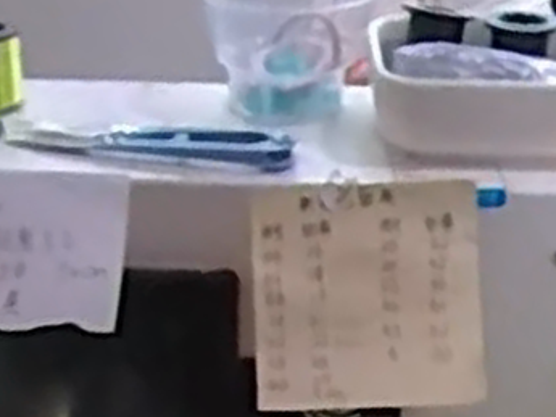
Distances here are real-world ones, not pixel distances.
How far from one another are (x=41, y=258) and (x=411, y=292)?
127 millimetres

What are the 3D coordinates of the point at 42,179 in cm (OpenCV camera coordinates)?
(-8.3, -1.0, 43.9)

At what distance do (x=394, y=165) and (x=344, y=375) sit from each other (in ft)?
0.26

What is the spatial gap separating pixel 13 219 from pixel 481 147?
0.545 feet

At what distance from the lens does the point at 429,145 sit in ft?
1.49

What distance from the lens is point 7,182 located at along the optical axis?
1.431 feet

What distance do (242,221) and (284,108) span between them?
0.07 meters

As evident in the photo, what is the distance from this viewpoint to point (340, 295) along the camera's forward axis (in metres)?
0.43

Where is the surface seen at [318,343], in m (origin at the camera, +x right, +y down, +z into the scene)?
(0.014, 0.046, 0.429)

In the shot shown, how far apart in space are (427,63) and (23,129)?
0.15 m

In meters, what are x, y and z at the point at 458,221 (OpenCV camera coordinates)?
(0.061, 0.005, 0.435)

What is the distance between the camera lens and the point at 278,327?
43.1cm

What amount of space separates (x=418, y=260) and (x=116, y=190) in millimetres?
106

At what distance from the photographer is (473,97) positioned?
0.45 metres

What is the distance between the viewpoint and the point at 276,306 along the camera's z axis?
0.43 m

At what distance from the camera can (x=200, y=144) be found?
45.5 cm

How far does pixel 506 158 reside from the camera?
1.493ft

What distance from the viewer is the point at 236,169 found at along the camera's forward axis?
44.6 cm
